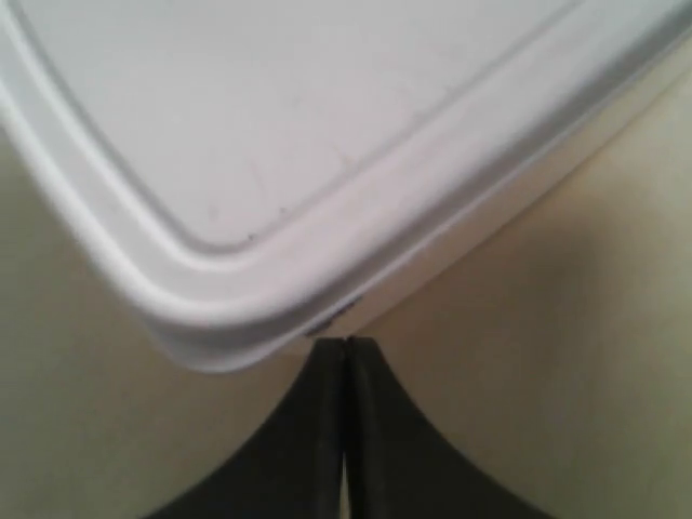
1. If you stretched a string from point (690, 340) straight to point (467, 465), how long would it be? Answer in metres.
approx. 0.092m
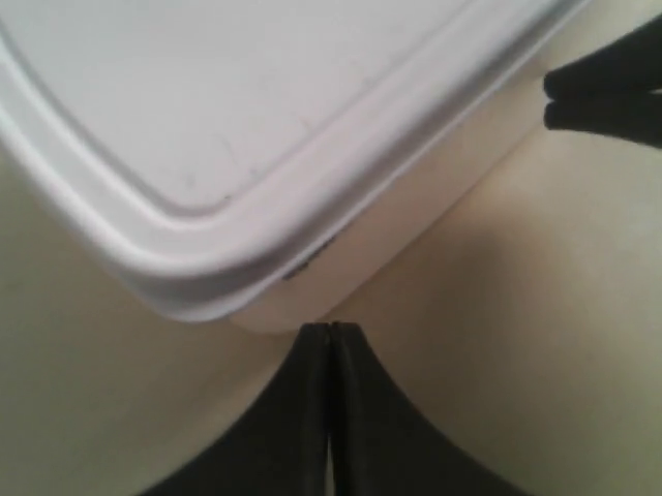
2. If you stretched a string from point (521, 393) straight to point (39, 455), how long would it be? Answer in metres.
approx. 0.131m
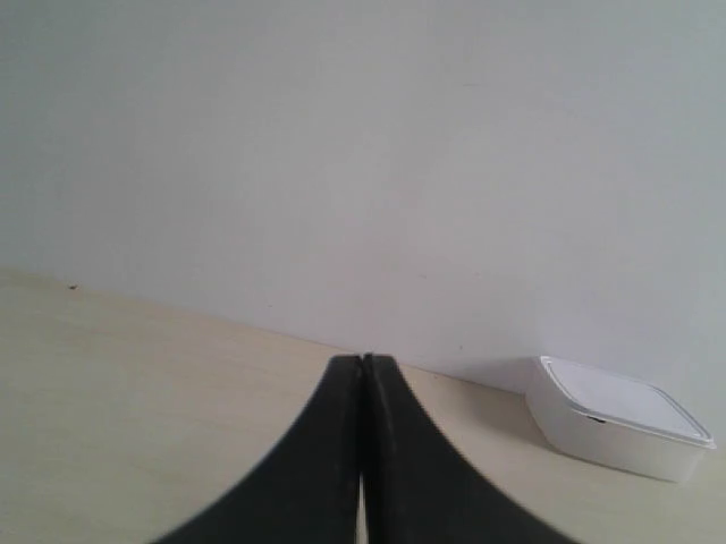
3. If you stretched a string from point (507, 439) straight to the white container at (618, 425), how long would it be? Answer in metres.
approx. 0.117m
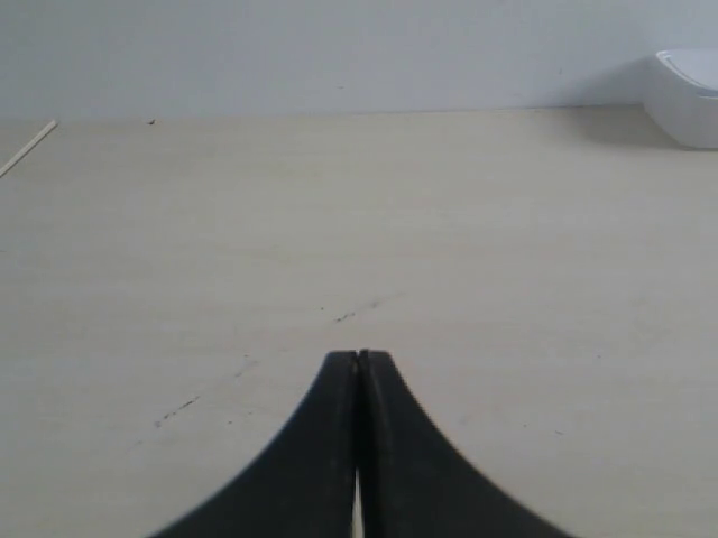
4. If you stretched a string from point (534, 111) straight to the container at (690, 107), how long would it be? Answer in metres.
approx. 0.158m
